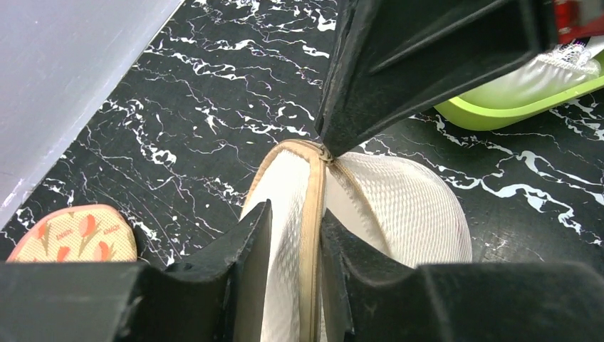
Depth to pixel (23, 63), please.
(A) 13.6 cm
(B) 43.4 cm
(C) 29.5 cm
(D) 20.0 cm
(B)
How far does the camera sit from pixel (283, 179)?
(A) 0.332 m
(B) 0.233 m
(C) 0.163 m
(C)
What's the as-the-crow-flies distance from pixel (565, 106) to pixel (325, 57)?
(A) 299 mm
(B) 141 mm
(A)
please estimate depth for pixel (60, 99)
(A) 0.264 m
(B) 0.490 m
(B)
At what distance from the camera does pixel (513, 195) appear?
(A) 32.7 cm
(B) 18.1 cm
(A)
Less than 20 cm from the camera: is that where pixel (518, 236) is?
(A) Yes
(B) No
(B)
